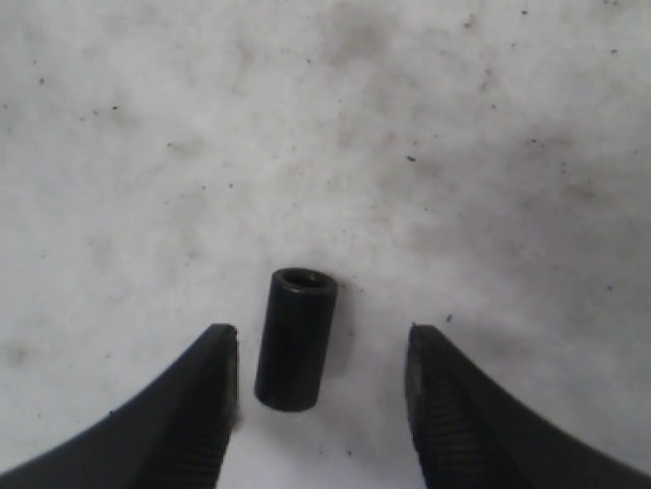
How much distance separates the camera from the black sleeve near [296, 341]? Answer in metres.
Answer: 0.129 m.
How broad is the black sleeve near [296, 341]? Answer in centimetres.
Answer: About 1.8 cm.
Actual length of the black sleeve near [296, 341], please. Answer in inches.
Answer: My estimate is 1.5 in.
